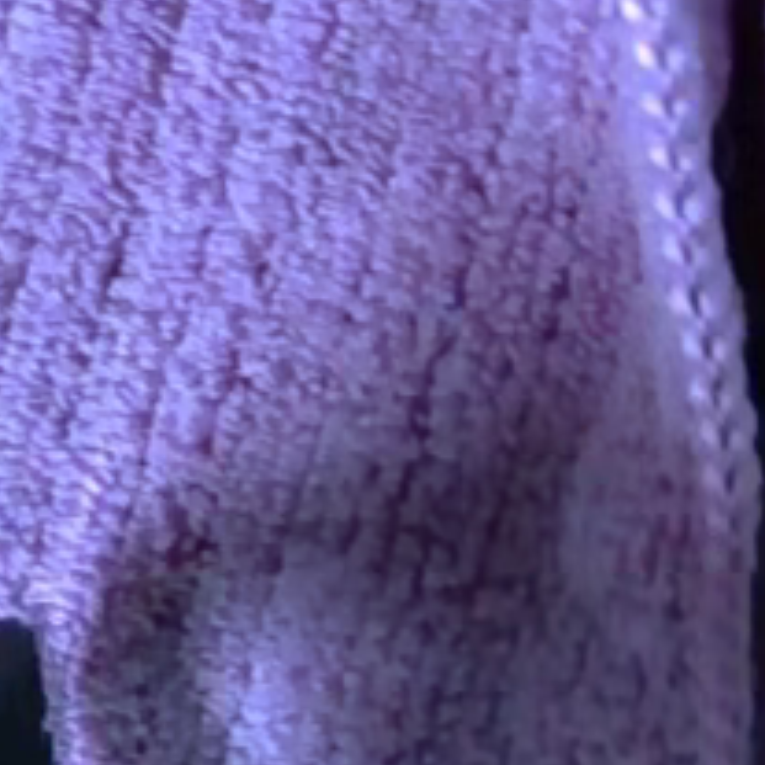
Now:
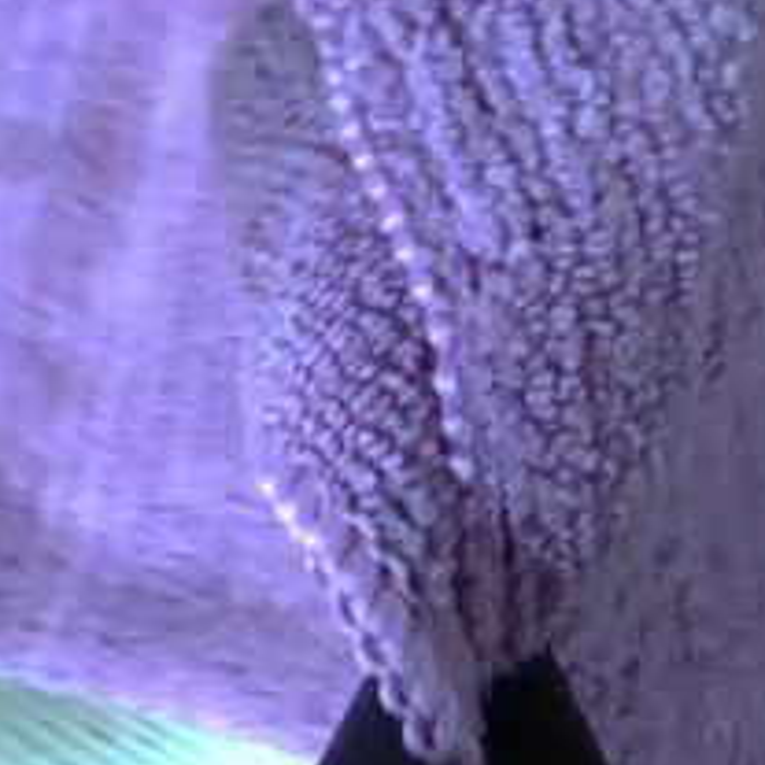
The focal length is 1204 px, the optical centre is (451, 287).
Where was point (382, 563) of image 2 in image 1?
moved
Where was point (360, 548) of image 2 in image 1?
moved
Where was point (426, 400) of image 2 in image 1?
moved
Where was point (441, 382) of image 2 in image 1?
moved
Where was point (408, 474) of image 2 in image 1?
moved
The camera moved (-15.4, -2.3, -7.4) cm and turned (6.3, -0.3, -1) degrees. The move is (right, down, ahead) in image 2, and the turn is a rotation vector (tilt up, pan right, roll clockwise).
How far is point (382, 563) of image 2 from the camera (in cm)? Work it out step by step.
Match in image 1: it moved, so can't triangulate
Depth by eye ≈ 8.0 cm
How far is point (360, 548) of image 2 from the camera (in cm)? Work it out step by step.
Match in image 1: it moved, so can't triangulate
Depth by eye ≈ 8.1 cm
